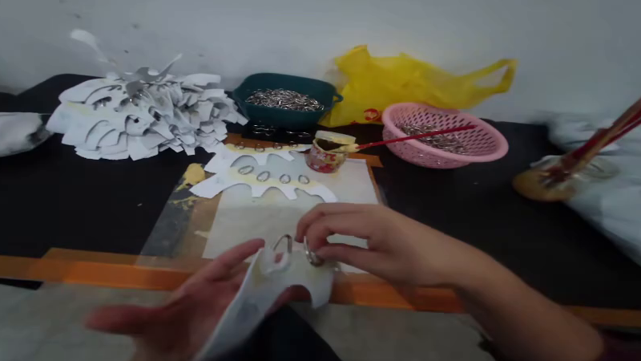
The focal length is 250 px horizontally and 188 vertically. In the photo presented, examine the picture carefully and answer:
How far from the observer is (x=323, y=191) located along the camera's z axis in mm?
439

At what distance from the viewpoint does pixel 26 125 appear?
1.041 feet

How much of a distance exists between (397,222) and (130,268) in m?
0.307

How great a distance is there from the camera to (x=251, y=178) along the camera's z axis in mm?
421

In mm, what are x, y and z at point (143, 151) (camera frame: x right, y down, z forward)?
(-311, -66, 385)

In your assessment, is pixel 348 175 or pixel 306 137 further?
pixel 306 137

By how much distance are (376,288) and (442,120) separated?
0.525 metres

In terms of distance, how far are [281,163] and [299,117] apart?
0.149 m

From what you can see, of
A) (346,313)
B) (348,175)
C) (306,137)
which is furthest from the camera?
(346,313)

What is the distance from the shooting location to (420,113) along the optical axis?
643 millimetres

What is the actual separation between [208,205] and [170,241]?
8.3 cm

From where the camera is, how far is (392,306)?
13.52 inches

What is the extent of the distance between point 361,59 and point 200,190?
481mm

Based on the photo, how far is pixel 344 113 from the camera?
578mm

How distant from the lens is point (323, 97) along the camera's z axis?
2.012ft

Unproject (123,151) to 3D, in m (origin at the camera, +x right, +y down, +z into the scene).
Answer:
(-0.345, -0.065, 0.375)

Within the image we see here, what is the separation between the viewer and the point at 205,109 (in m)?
0.415

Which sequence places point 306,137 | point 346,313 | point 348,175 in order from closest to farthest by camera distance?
1. point 348,175
2. point 306,137
3. point 346,313

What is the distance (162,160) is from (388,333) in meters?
1.374

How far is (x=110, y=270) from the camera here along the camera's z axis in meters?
0.265

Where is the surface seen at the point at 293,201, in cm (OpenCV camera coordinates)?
(-4.5, 4.5, 40.9)
